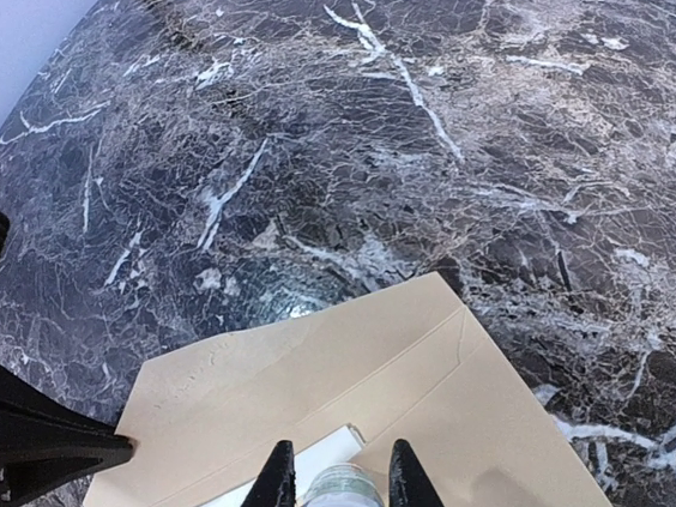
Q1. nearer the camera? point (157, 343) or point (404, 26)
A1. Point (157, 343)

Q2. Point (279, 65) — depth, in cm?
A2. 24.4 cm

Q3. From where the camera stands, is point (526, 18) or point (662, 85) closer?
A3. Point (662, 85)

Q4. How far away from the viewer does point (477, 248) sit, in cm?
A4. 16.0 cm

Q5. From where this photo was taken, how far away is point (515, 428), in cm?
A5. 12.9 cm

